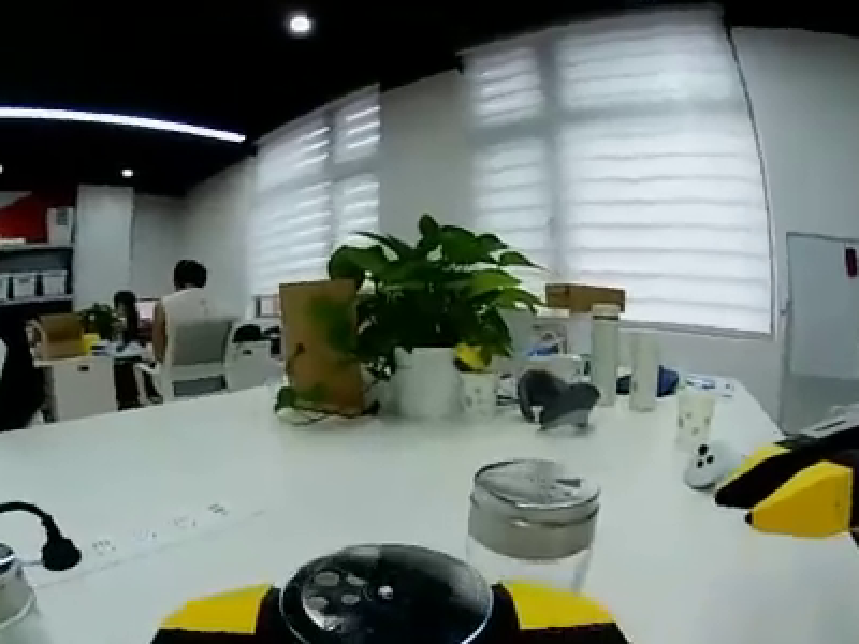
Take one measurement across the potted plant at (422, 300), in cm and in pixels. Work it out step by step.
True span ~ 31.2 cm
Opposite edges: (363, 364), (484, 234)
Span in pixels = sqrt((484 - 363)**2 + (364 - 234)**2) = 178 px
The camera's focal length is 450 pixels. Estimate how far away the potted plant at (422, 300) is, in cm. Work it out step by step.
Depth = focal length * true span / span in pixels = 450 * 31.2 / 178 = 78.9 cm
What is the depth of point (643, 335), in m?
0.839
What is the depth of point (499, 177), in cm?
235.7
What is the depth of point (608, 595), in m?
0.269
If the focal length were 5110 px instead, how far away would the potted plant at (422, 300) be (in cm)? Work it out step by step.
Depth = focal length * true span / span in pixels = 5110 * 31.2 / 178 = 895.7 cm
